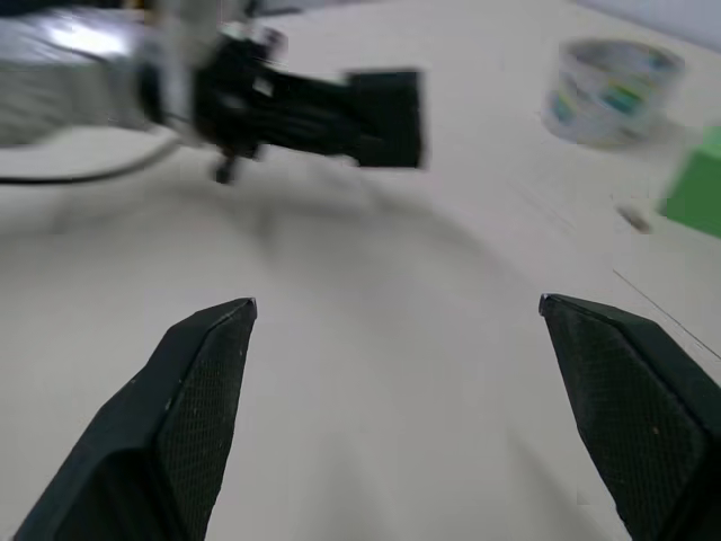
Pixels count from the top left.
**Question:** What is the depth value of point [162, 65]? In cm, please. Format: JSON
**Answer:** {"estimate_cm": 22.0}

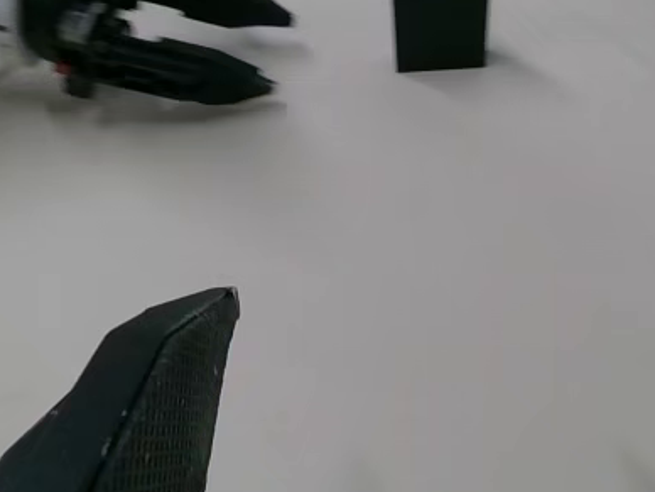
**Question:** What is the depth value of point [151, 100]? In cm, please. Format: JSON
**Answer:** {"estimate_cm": 32.9}

